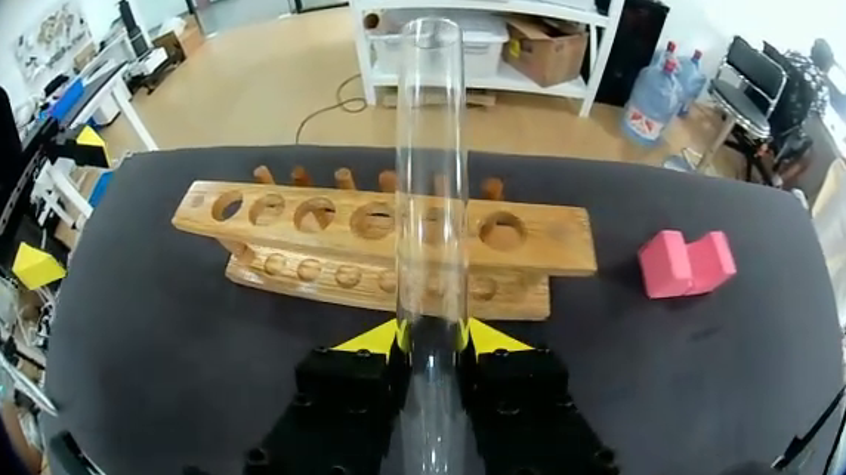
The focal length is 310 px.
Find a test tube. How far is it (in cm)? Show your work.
Location: (429, 116)
Edge pixels: (397, 284), (466, 284)
Apparent span = 466 - 397 = 69 px
Physical span ~ 2.2 cm
Distance = focal length * physical span / apparent span = 310 * 2.2 / 69 = 9.9 cm
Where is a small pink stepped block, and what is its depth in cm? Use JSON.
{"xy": [676, 267], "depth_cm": 17.6}
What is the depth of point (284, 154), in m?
0.284
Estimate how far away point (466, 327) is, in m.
0.096
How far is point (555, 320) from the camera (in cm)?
19.8
